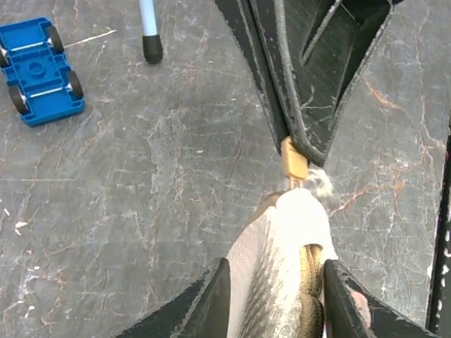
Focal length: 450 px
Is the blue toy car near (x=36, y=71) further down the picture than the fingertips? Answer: no
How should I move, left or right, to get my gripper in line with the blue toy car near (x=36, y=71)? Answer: left
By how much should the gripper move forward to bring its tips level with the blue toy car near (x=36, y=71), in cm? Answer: 27.5
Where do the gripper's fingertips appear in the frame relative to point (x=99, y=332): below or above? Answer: above
